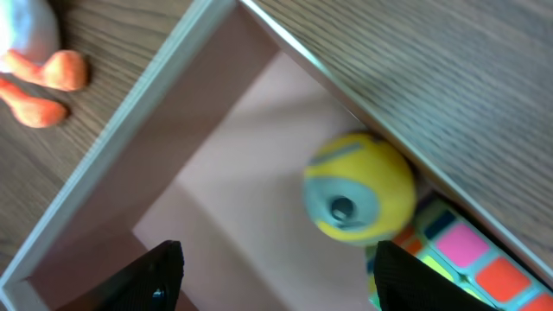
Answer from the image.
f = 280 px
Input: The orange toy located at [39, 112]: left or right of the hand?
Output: Left
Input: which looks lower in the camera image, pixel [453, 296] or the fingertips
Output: Pixel [453, 296]
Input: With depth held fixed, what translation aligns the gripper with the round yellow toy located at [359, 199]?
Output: 3.8 centimeters to the right; 0.1 centimeters up
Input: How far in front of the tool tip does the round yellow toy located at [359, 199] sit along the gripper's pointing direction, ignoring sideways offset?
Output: 3.4 centimeters
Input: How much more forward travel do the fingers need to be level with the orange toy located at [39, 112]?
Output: 14.0 centimeters
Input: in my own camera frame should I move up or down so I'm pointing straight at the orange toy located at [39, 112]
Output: Up
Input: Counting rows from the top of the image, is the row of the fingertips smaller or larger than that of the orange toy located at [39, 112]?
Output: Larger
